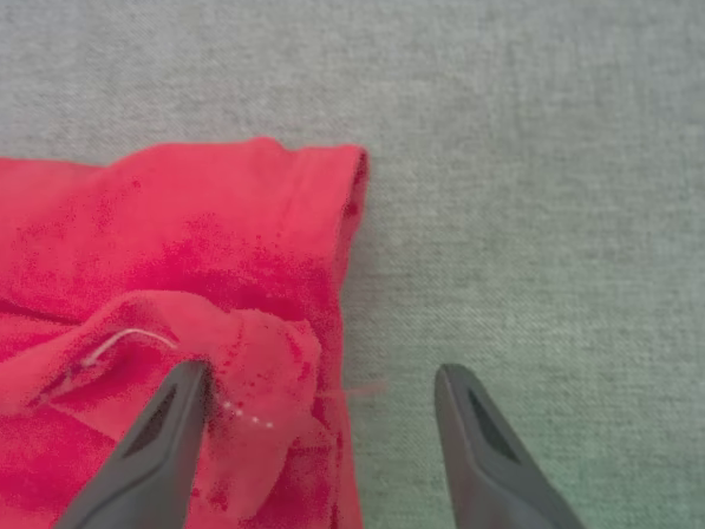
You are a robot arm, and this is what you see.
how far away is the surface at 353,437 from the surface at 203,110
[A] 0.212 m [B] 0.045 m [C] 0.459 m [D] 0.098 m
[D]
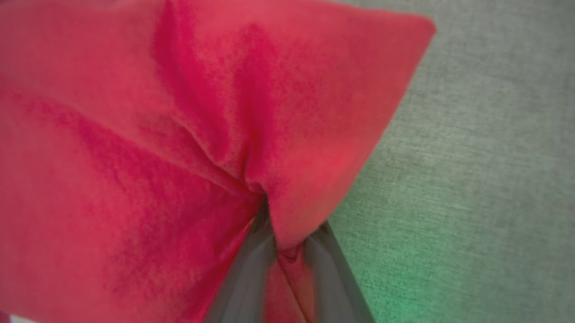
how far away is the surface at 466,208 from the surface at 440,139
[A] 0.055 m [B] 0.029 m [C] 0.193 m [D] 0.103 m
[B]
